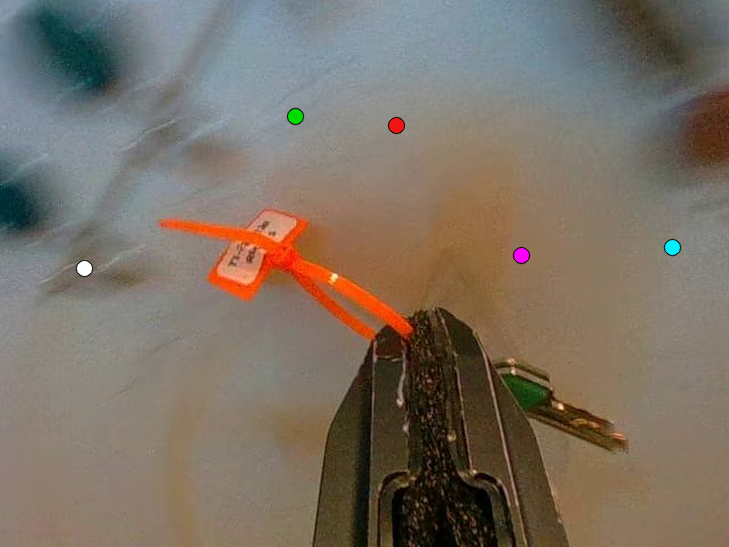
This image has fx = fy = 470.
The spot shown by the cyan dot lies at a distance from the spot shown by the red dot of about 3.1 in.
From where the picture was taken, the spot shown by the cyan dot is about 4.8 in away.
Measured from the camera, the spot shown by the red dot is 4.3 in away.
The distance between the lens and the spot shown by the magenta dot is 4.8 in.
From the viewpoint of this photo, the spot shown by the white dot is 4.7 in away.
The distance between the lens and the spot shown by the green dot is 4.2 in.
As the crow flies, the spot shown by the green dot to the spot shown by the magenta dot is 2.6 in.
